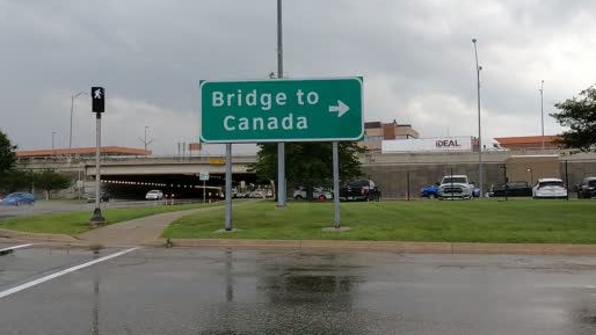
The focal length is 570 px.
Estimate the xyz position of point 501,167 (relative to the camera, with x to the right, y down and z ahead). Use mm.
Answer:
(22402, -7, 62914)

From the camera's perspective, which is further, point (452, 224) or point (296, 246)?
point (452, 224)

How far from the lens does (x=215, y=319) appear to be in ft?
21.2

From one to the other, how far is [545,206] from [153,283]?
1862 centimetres

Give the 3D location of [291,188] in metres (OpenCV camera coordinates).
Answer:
(-0.55, 1.80, 49.32)

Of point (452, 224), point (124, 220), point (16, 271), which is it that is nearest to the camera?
point (16, 271)

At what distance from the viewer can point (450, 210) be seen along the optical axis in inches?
851

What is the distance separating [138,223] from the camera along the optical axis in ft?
61.9

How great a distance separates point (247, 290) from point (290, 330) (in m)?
2.30

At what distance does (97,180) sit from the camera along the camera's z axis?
18.5 m

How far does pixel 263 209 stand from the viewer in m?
21.8

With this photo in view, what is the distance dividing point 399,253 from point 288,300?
5.92 metres

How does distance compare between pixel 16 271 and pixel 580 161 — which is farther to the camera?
pixel 580 161

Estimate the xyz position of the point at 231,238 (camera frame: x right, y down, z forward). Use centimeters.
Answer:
(-171, 181, 1464)

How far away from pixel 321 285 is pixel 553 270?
4.46 meters

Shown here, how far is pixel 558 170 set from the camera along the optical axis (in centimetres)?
5472

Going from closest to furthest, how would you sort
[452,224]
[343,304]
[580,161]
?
[343,304]
[452,224]
[580,161]

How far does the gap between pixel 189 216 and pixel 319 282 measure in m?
12.3

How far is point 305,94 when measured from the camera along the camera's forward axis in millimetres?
16031

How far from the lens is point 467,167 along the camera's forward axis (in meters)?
66.1

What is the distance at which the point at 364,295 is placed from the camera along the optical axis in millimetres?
7864

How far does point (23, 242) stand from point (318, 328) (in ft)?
38.0

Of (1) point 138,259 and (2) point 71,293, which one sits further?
(1) point 138,259
